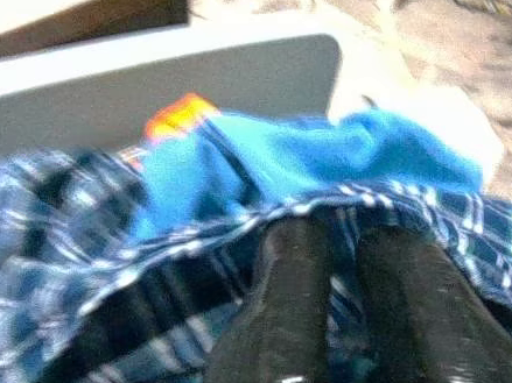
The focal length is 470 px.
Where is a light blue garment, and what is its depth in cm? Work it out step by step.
Location: (236, 163)
Edge pixels: (144, 182), (439, 140)
Size in the image = √((439 - 144)² + (182 - 140)²) = 298 px
Actual size ≈ 11.6 cm
Distance from the camera = focal length · actual size / size in the image = 470 · 11.6 / 298 = 18.3 cm
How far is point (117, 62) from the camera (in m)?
0.306
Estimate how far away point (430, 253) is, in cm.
7.9
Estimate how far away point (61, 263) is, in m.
0.152
